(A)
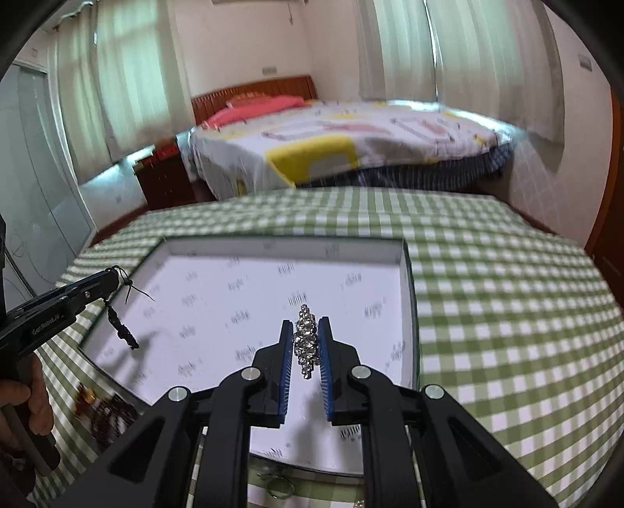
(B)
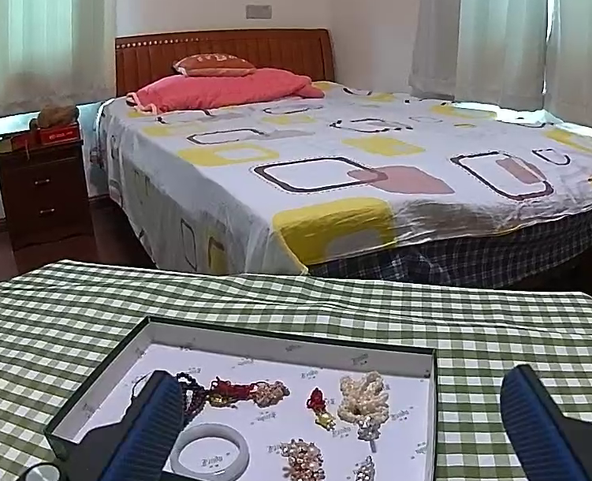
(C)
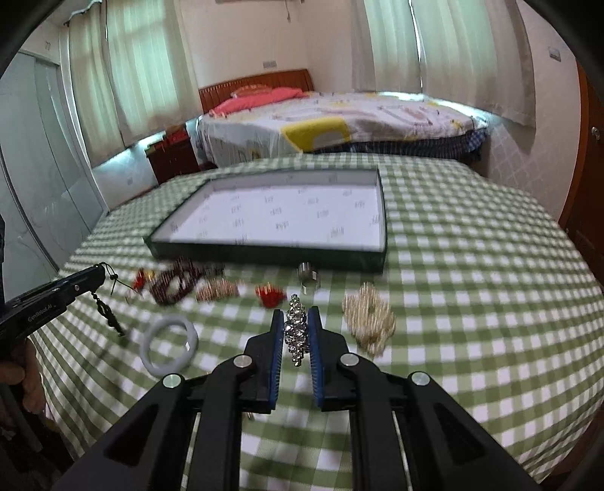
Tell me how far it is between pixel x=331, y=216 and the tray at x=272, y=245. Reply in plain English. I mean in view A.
Going straight from pixel x=331, y=216 to the tray at x=272, y=245 covers 10.2 centimeters.

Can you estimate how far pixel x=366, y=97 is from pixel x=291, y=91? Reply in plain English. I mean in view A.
The 3D distance between pixel x=291, y=91 and pixel x=366, y=97 comes to 97.1 centimeters.

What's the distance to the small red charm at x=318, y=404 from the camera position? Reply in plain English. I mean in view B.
The small red charm at x=318, y=404 is at a depth of 44.1 centimeters.

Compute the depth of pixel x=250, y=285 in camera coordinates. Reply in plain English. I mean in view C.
The depth of pixel x=250, y=285 is 24.3 centimeters.

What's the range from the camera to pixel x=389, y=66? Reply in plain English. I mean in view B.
Pixel x=389, y=66 has a depth from the camera of 256.3 centimeters.

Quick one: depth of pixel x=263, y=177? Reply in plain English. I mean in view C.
The camera depth at pixel x=263, y=177 is 40.8 centimeters.

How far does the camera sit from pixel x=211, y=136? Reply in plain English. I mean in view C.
The depth of pixel x=211, y=136 is 145.0 centimeters.

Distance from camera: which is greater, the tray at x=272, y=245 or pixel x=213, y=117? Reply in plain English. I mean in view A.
Measured from the camera, the farther of the tray at x=272, y=245 and pixel x=213, y=117 is pixel x=213, y=117.

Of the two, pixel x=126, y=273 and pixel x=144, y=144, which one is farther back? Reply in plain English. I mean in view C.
Of pixel x=126, y=273 and pixel x=144, y=144, the one farther from the camera is pixel x=144, y=144.

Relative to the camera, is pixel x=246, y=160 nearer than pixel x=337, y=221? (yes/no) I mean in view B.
no

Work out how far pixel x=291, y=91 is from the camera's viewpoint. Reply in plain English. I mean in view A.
The estimated depth of pixel x=291, y=91 from the camera is 211.9 centimeters.

